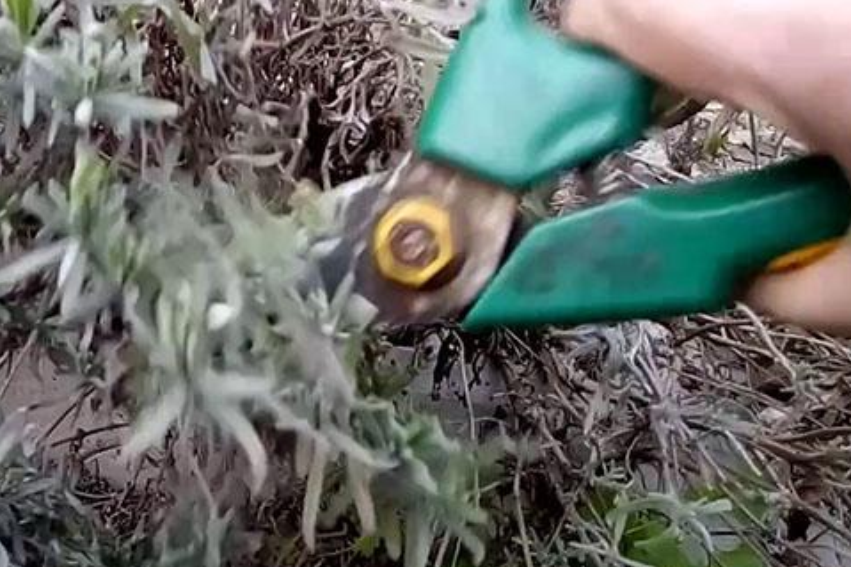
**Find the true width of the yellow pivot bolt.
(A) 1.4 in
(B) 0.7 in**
(B) 0.7 in

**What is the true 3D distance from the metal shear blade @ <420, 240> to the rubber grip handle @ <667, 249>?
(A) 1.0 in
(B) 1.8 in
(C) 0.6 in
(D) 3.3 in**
(B) 1.8 in

